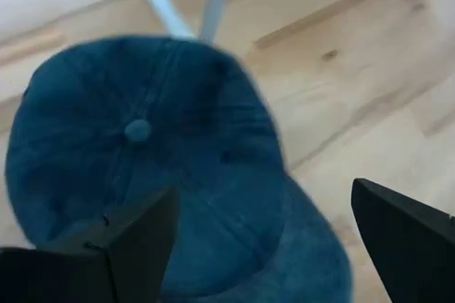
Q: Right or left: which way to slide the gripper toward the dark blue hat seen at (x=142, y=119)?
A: left
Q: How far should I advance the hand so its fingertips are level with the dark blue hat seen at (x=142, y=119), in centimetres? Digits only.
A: 11.0
